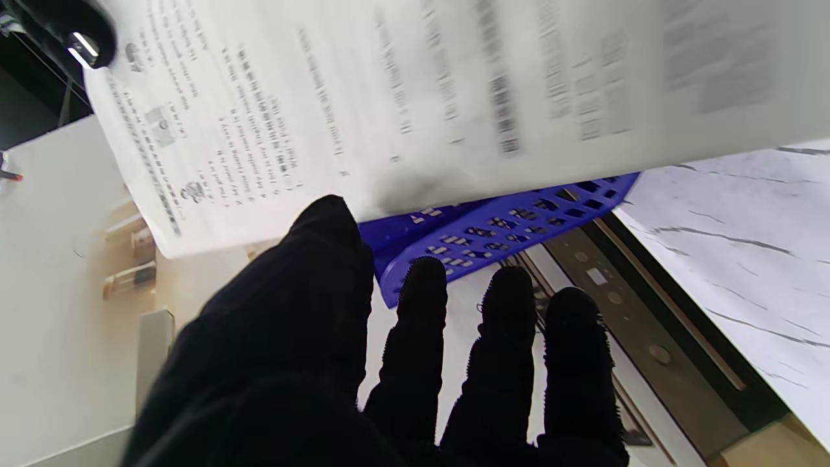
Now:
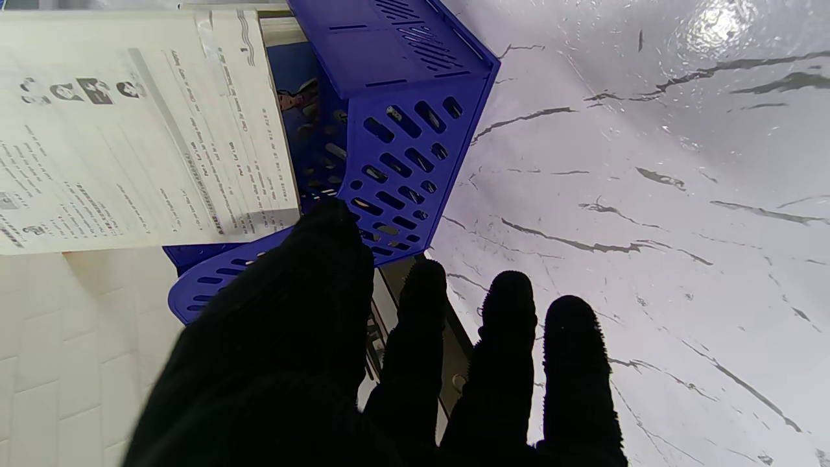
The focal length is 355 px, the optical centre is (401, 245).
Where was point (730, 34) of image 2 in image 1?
out of view
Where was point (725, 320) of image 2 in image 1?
out of view
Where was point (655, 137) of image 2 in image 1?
out of view
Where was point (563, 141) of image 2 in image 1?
out of view
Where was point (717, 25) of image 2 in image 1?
out of view
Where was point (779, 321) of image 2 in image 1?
out of view
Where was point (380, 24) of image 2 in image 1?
out of view
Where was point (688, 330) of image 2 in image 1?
out of view
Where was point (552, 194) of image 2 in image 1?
out of view
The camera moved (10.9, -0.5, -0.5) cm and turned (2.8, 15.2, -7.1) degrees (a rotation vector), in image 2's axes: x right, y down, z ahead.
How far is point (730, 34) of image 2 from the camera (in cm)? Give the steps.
Match in image 1: out of view, so can't triangulate
Estimated depth: about 14.5 cm
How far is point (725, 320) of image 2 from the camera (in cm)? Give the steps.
Match in image 1: out of view, so can't triangulate
Estimated depth: about 17.7 cm
